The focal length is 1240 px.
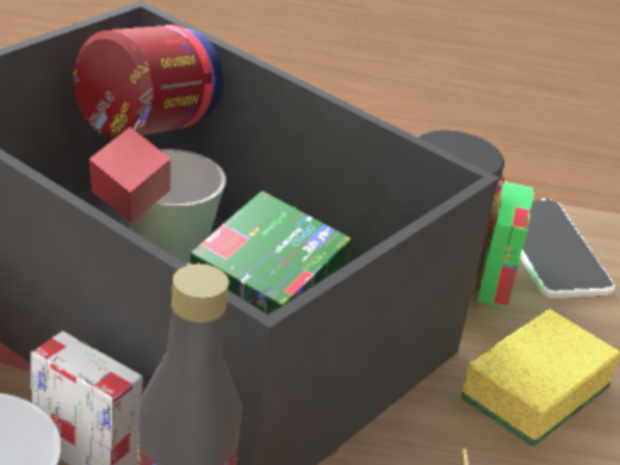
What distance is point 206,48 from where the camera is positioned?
1.044 meters

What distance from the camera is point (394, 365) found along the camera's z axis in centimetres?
92.7

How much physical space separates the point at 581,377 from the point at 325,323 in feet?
0.831

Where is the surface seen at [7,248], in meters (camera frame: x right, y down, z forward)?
(-0.220, 0.012, 0.907)

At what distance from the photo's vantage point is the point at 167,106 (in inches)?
39.37

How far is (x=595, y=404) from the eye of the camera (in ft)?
3.229

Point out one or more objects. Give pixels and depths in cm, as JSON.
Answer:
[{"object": "phone", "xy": [561, 255], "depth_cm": 113.9}, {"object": "box", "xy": [89, 406], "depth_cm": 82.5}, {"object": "sponge", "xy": [539, 375], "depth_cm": 94.8}, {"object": "block", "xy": [129, 175], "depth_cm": 96.4}]

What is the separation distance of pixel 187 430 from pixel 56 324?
0.768 ft

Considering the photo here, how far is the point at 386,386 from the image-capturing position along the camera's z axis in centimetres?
93.2

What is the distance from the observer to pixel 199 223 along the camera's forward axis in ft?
3.383

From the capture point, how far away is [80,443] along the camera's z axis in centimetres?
84.9

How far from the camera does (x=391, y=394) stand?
3.107 ft

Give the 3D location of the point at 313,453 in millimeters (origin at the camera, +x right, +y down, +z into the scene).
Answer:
(2, 157, 882)
